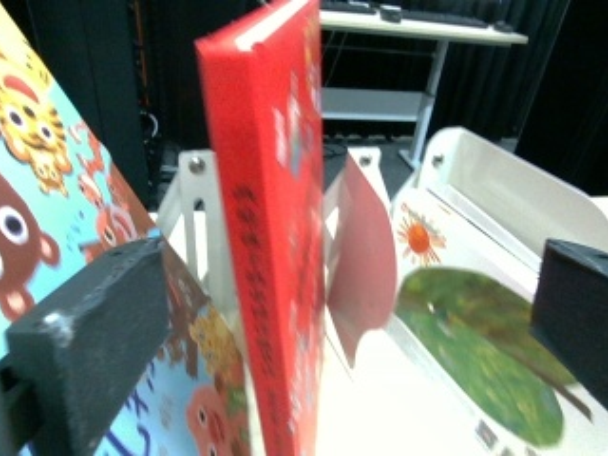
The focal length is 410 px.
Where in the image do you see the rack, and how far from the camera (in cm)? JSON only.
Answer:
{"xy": [500, 179], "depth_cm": 25.0}

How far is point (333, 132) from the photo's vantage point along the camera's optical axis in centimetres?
255.7

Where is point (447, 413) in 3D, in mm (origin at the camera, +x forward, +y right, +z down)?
(286, 101, 130)

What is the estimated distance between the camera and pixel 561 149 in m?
1.62

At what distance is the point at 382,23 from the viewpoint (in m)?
1.60

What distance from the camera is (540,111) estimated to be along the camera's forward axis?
1.53 meters

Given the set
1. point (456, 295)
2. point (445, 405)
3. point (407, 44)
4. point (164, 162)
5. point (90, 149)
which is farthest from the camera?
point (407, 44)

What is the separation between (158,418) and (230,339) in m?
0.13

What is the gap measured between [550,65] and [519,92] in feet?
4.15

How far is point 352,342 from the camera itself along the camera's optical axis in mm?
300

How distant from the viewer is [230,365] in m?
0.27

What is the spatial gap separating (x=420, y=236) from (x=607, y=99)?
1653mm

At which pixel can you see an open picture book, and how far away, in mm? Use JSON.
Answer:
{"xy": [472, 350], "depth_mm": 254}

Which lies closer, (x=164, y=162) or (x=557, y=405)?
(x=557, y=405)

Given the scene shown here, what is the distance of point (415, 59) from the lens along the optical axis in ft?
7.16

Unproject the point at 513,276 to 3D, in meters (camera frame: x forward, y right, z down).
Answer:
(0.216, 0.112, 0.026)

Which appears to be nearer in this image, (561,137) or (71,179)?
(71,179)

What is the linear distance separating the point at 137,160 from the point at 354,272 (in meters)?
1.41

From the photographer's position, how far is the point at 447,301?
0.871 feet
